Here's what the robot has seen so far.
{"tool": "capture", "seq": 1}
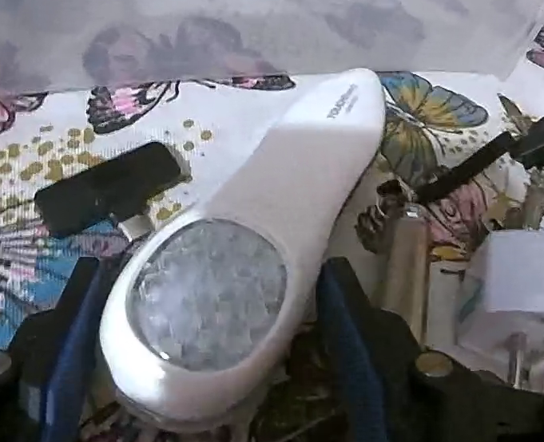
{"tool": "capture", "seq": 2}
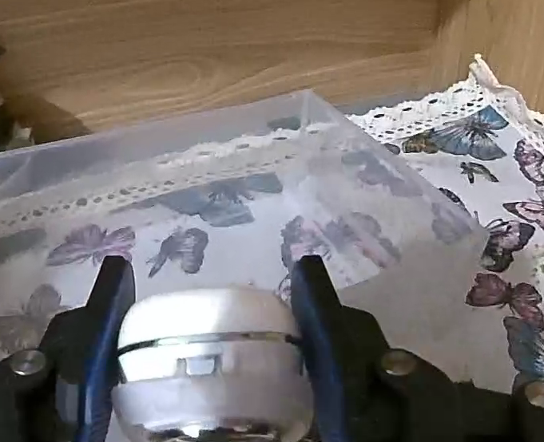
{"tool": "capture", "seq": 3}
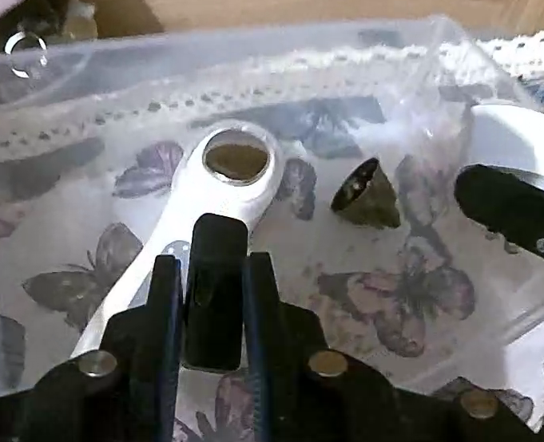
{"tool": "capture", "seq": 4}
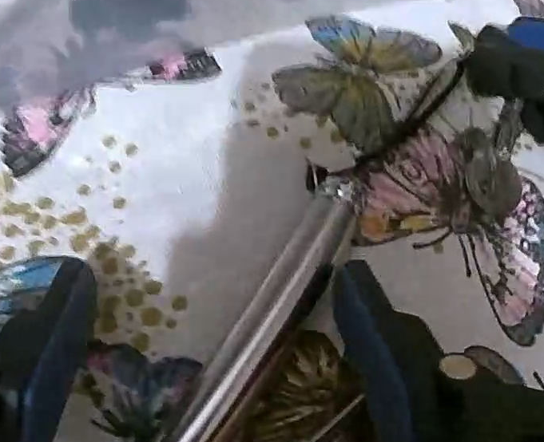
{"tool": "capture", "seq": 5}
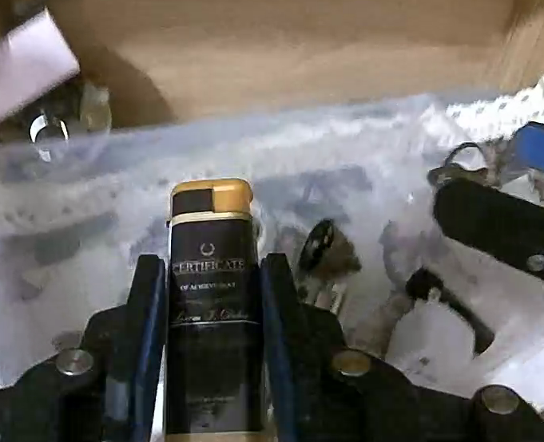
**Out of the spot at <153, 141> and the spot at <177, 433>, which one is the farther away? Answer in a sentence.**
The spot at <153, 141> lies farther out.

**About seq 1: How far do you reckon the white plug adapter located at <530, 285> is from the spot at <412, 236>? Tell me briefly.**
approx 0.038 meters

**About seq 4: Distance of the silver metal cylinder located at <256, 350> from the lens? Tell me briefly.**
Somewhere near 0.115 meters.

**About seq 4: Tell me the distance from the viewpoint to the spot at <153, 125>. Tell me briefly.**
0.148 meters, roughly.

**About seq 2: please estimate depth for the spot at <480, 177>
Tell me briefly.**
0.372 meters.

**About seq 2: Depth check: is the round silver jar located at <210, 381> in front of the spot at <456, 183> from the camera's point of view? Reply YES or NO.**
YES

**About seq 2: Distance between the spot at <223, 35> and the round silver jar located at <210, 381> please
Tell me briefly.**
Close to 0.355 meters.

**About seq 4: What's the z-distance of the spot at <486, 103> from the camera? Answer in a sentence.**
The spot at <486, 103> sits about 0.182 meters away.

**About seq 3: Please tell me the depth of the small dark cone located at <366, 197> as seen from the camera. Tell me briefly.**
Roughly 0.233 meters from the viewpoint.

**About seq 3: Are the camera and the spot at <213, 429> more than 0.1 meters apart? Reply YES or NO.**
YES

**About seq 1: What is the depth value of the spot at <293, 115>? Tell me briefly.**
Close to 0.150 meters.

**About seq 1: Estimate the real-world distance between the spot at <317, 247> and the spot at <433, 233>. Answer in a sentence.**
It comes to 0.062 meters.

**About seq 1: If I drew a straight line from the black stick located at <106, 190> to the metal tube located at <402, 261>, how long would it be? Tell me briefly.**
~0.087 meters

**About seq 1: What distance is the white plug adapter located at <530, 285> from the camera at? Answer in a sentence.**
It's roughly 0.122 meters from the lens.

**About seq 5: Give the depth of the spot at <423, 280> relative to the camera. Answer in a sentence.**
The depth is 0.263 meters.

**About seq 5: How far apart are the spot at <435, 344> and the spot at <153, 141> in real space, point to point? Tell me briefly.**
0.164 meters

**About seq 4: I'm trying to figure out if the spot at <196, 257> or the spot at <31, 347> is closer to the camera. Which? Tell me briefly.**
The spot at <31, 347>, it seems.

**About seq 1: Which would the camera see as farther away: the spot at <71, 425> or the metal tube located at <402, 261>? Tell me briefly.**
The metal tube located at <402, 261>, I'd say.

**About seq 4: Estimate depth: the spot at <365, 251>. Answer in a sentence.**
It's roughly 0.142 meters from the lens.

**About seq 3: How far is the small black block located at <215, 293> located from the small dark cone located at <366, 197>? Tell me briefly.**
roughly 0.129 meters

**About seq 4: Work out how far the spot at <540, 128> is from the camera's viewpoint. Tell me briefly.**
Estimated at 0.176 meters.

